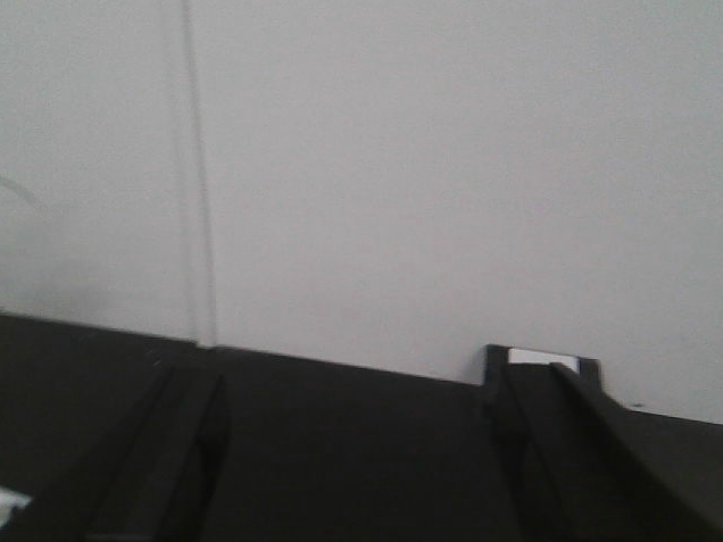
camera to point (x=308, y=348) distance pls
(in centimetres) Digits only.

86.8

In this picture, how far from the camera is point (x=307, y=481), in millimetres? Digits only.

615

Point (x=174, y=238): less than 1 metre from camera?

Yes

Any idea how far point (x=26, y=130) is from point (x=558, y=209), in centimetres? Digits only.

78.8

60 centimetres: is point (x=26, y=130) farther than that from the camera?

Yes

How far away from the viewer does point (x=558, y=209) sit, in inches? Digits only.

28.5

